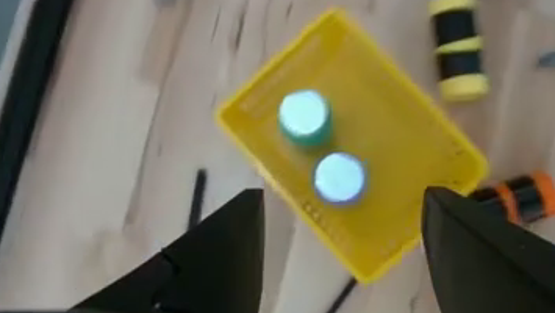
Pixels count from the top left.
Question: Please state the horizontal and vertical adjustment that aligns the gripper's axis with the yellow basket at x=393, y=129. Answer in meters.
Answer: right: 0.056 m; down: 0.079 m

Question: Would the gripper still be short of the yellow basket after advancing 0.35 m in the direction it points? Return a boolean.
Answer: false

